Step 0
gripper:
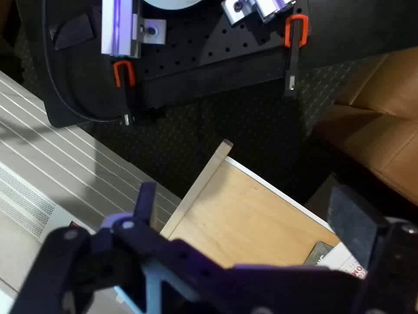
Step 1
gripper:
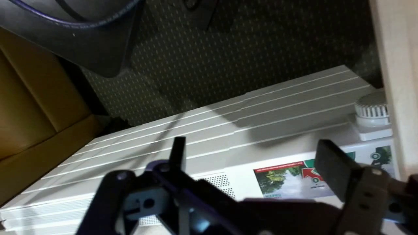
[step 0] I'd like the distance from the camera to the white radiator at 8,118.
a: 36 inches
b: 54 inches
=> a
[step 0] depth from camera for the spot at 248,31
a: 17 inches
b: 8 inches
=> a
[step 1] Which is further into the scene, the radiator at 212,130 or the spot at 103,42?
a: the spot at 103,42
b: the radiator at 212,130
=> b
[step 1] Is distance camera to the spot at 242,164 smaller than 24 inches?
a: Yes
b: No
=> a
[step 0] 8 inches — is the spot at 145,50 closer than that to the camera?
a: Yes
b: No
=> b
